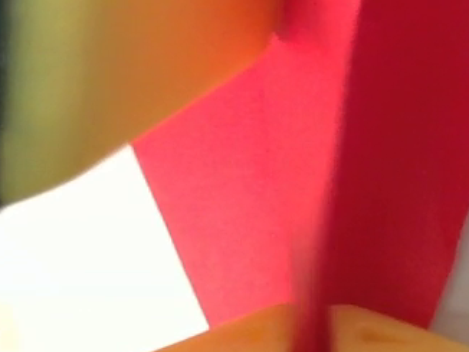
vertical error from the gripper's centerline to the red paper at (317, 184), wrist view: 0.023 meters up
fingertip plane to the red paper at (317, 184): 0.009 meters
